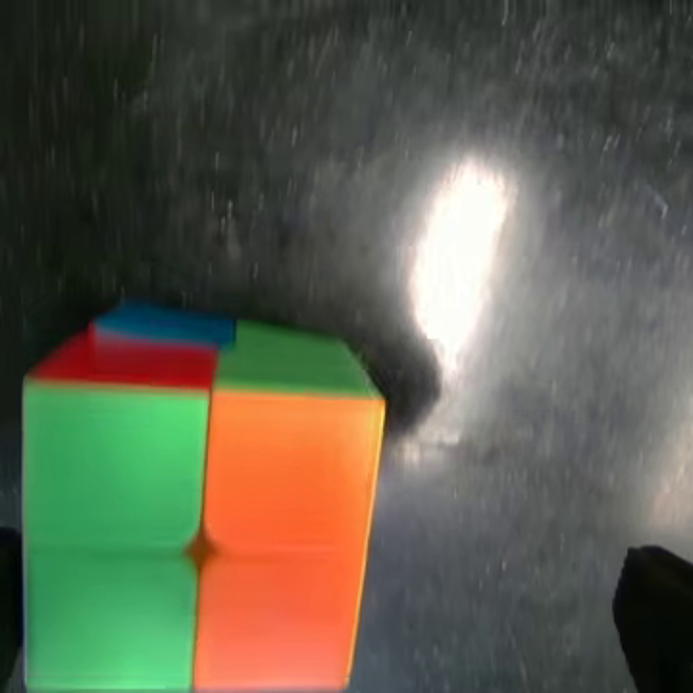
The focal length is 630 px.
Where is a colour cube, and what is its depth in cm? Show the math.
Position in the image: (201, 511)
Edge pixels: (24, 497), (374, 497)
Apparent size = 374 − 24 = 350 px
True size ≈ 5.2 cm
Depth = focal length × true size ÷ apparent size = 630 × 5.2 ÷ 350 = 9.4 cm
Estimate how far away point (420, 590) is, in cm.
16.4
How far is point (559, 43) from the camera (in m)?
0.137
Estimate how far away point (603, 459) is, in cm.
16.3
